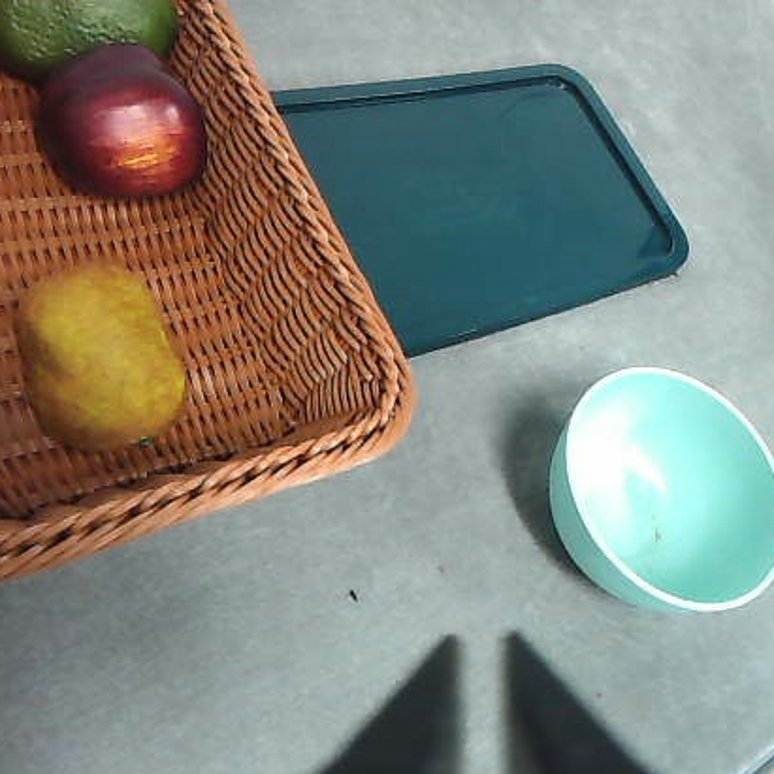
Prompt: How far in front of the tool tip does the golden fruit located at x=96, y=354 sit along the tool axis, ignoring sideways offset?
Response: 0.194 m

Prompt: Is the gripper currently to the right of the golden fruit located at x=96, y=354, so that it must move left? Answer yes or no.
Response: Yes

